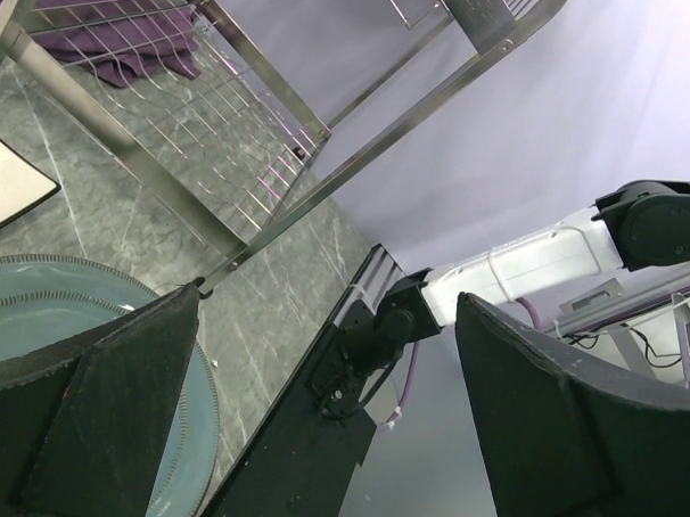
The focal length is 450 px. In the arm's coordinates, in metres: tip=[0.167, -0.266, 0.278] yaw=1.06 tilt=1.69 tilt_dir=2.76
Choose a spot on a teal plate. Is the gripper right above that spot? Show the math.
Teal plate: pixel (34, 295)
Spot straight below the gripper: (19, 500)
Gap right in the image ≈ -0.061 m, after correcting for the viewing angle (in raw pixels, the point is right of the landing spot)
Gap up in the image ≈ 0.105 m
Image right, in the arm's axes = (cos(yaw), sin(yaw)) = (cos(1.06), sin(1.06)) = (0.489, 0.872)
Image up, in the arm's axes = (-sin(yaw), cos(yaw)) = (-0.872, 0.489)
Move = gap right · image right + gap up · image up = -0.061 · (0.489, 0.872) + 0.105 · (-0.872, 0.489) = (-0.121, -0.002) m
New position = tip + move = (0.167, -0.266) + (-0.121, -0.002) = (0.046, -0.268) m
Distance to move = √((-0.121)² + (-0.002)²) = 0.121 m
Lined up (within 0.02 m)? 0.121 ≥ 0.02, so no
